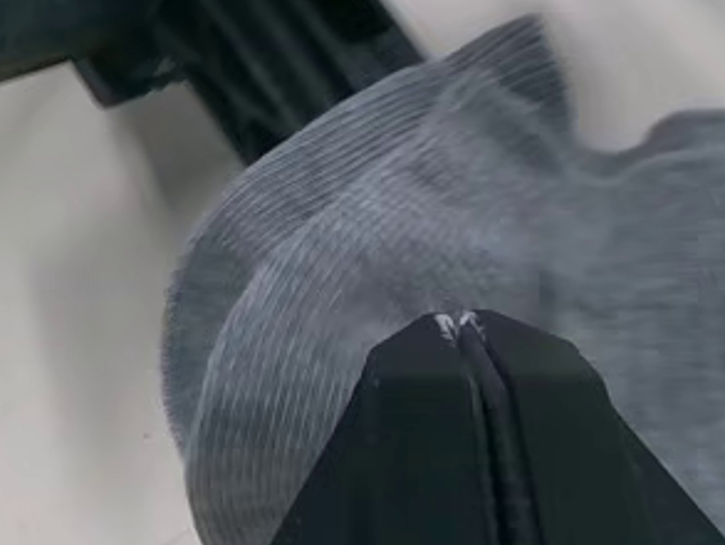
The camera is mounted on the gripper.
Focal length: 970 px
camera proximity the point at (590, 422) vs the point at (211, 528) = point at (590, 422)
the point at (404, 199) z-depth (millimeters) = 124
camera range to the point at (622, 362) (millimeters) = 119
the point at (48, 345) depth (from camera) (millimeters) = 165
